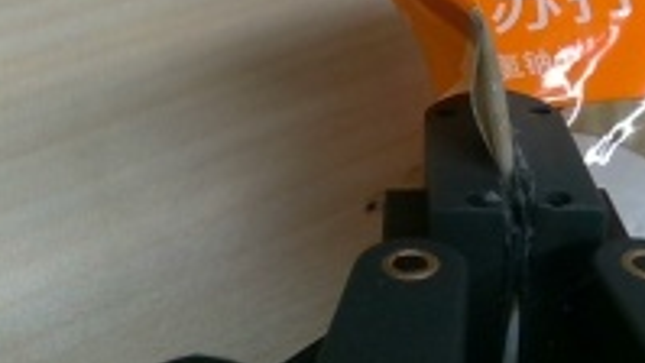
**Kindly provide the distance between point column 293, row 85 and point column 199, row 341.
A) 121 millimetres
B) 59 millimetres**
B) 59 millimetres

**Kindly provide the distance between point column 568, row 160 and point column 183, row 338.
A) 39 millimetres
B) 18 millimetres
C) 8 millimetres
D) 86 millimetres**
D) 86 millimetres

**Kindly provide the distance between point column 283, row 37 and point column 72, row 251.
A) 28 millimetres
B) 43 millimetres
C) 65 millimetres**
C) 65 millimetres

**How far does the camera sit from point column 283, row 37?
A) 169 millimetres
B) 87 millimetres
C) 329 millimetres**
A) 169 millimetres

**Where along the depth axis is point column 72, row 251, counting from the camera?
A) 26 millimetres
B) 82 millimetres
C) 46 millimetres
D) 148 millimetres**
D) 148 millimetres

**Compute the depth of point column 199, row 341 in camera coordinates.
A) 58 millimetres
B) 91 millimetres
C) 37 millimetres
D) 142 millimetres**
D) 142 millimetres

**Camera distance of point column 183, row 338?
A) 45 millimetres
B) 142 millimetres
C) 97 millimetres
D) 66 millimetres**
B) 142 millimetres

